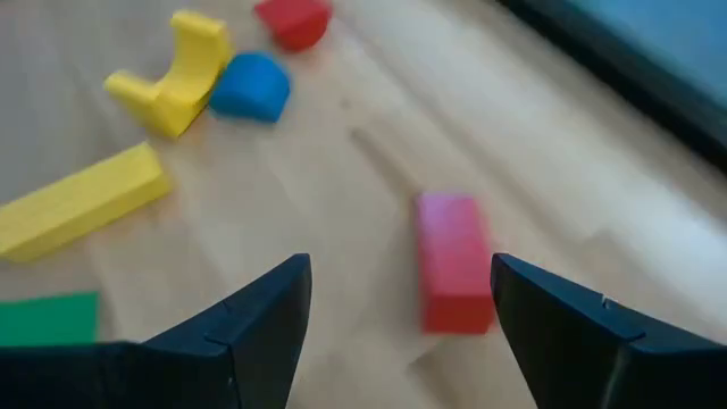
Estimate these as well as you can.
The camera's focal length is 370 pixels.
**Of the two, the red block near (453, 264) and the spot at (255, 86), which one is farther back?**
The spot at (255, 86).

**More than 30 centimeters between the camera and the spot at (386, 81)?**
No.

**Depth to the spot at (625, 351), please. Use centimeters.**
5.8 centimeters.

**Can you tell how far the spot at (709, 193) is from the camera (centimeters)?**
18.3 centimeters.

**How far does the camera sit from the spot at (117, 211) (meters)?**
0.174 meters.

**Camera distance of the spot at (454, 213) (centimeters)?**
16.8 centimeters.

